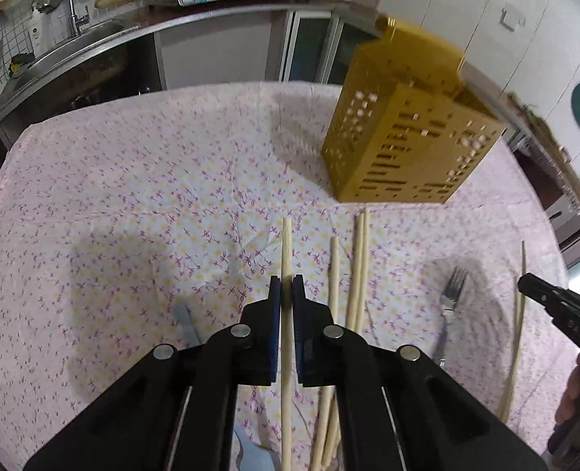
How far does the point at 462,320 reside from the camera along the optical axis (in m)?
0.202

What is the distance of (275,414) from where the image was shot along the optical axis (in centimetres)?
14.5

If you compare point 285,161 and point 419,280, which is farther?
point 285,161

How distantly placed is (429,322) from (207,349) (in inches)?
8.25

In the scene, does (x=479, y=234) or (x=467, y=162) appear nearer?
(x=467, y=162)

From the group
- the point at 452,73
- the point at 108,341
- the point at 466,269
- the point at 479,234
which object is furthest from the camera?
the point at 479,234

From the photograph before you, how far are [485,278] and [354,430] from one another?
29.4cm

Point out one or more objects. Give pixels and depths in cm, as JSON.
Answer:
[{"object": "holder", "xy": [406, 152], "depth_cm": 18.7}]

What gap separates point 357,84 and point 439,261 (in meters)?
0.194

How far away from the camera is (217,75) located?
0.868m

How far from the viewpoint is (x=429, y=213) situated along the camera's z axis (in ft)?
0.843

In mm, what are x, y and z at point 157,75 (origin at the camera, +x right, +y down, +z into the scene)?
(-459, -550, 632)

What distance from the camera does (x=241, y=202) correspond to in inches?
8.60

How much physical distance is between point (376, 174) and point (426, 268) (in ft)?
0.354

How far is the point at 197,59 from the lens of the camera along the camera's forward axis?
72.1 centimetres

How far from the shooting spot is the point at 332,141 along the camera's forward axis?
238mm

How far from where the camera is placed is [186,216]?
0.202 metres

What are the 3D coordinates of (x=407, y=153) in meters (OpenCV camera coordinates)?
(0.102, -0.070, 0.189)
